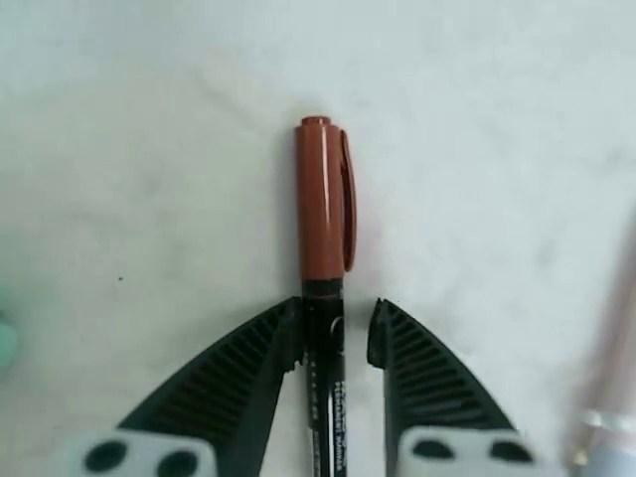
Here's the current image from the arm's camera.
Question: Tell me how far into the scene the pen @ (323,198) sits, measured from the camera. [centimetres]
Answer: 12.9 centimeters

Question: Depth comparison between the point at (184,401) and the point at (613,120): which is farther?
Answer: the point at (613,120)

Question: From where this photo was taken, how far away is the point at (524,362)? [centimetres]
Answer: 14.3 centimeters

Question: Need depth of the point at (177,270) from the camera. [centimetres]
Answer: 13.7 centimeters

